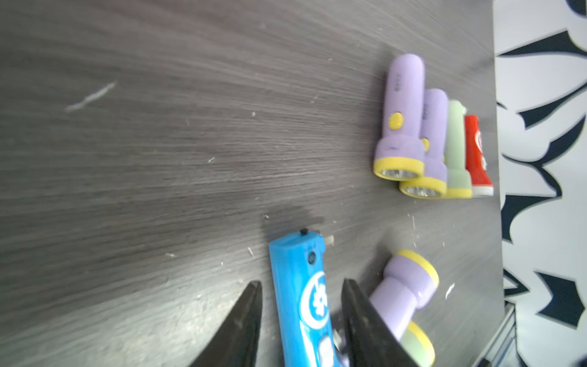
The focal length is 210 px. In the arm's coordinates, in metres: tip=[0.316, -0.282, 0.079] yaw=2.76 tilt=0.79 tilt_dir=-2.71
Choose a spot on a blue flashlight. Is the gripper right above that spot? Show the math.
Blue flashlight: pixel (296, 251)
Going straight down, the gripper lands at: (250, 258)
Offset right in the image ≈ 0.014 m
Offset up in the image ≈ 0.011 m
Image right, in the arm's axes = (cos(yaw), sin(yaw)) = (cos(2.76), sin(2.76)) = (-0.928, 0.372)
Image up, in the arm's axes = (-sin(yaw), cos(yaw)) = (-0.372, -0.928)
Move = offset right * image right + offset up * image up = 0.014 * (-0.928, 0.372) + 0.011 * (-0.372, -0.928) = (-0.017, -0.005) m
Goal = tip + move = (0.316, -0.282) + (-0.017, -0.005) = (0.299, -0.287) m
Distance to move = sqrt((-0.017)^2 + (-0.005)^2) = 0.018 m
Lined up (within 0.02 m)? 0.018 < 0.02, so yes
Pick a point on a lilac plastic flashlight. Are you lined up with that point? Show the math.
Lilac plastic flashlight: pixel (398, 163)
Going straight down, the gripper lands at: (250, 258)
Offset right in the image ≈ 0.126 m
Offset up in the image ≈ 0.068 m
Image right, in the arm's axes = (cos(yaw), sin(yaw)) = (cos(2.76), sin(2.76)) = (-0.928, 0.372)
Image up, in the arm's axes = (-sin(yaw), cos(yaw)) = (-0.372, -0.928)
Move = offset right * image right + offset up * image up = 0.126 * (-0.928, 0.372) + 0.068 * (-0.372, -0.928) = (-0.142, -0.016) m
Goal = tip + move = (0.316, -0.282) + (-0.142, -0.016) = (0.174, -0.298) m
Distance to move = sqrt((-0.142)^2 + (-0.016)^2) = 0.143 m
Lined up (within 0.02 m)? 0.143 >= 0.02, so no
